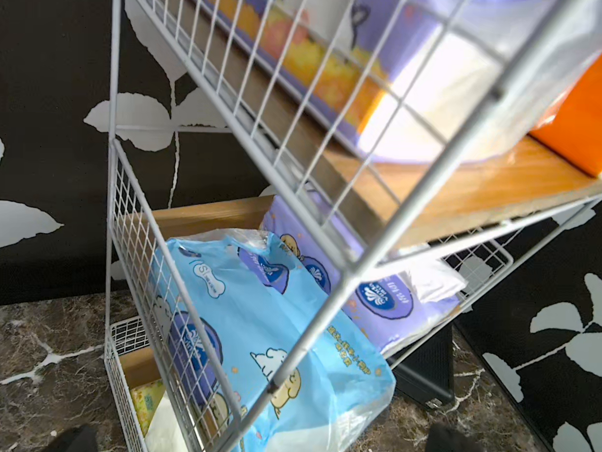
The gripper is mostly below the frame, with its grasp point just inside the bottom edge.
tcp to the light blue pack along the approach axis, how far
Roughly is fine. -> about 0.10 m
